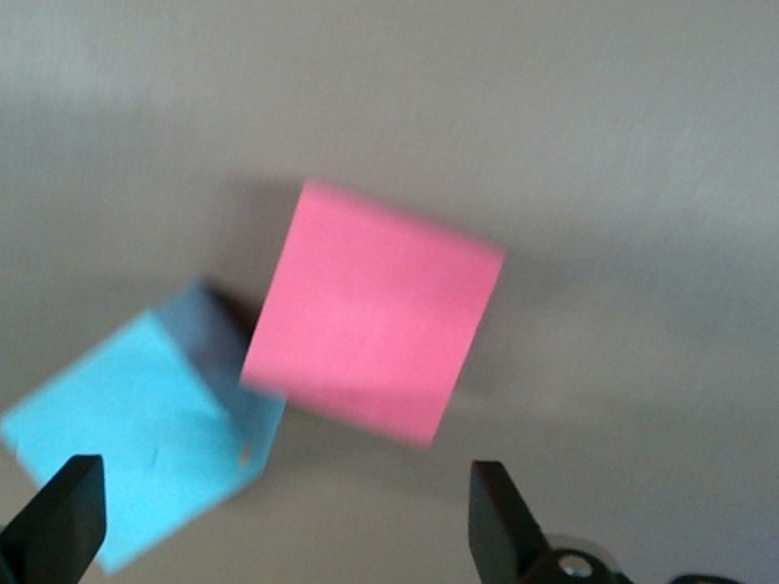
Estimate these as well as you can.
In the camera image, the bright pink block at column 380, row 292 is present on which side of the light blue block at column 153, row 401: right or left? Right.
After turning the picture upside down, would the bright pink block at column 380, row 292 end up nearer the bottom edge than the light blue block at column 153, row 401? Yes.
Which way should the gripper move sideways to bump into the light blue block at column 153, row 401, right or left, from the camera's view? Left.
